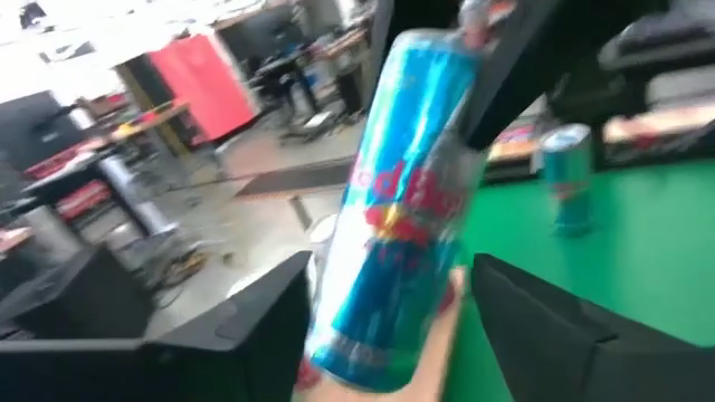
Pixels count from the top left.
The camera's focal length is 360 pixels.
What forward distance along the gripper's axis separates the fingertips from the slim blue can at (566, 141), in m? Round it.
About 0.33 m, forward only.
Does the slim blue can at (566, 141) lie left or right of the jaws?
Right, I think.
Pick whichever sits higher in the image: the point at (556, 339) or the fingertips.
The fingertips are higher in the image.
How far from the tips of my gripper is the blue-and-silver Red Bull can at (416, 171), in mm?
My estimate: 35 mm.
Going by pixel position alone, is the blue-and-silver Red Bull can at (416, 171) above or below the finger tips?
In the picture, the blue-and-silver Red Bull can at (416, 171) is above the finger tips.
